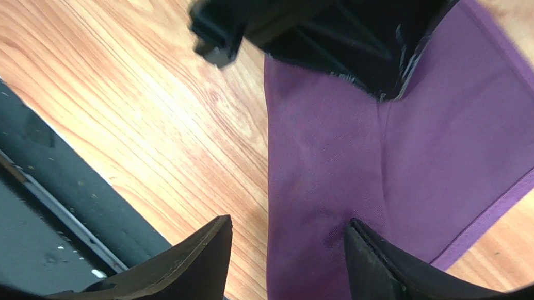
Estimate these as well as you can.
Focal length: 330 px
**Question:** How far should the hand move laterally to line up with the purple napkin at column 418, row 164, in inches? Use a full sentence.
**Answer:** The lateral move that lines the hand up with the purple napkin at column 418, row 164 is 2.8 in to the right.

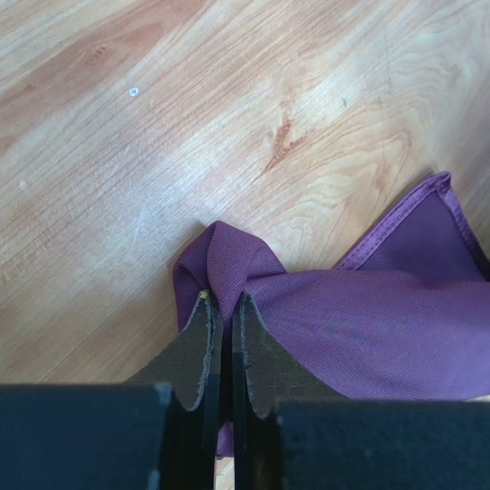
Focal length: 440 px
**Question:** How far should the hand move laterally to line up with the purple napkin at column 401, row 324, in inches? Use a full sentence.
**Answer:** The lateral move that lines the hand up with the purple napkin at column 401, row 324 is 2.5 in to the right.

